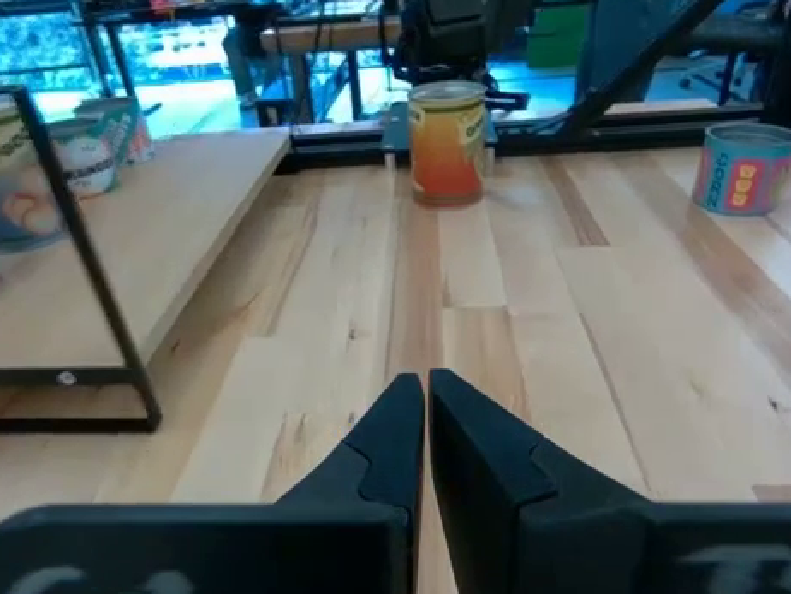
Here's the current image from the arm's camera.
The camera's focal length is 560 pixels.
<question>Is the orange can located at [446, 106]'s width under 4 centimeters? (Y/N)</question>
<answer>N.</answer>
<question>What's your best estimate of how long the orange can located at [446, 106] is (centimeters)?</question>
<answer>10.6</answer>
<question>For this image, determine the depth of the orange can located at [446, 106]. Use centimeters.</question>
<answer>46.5</answer>
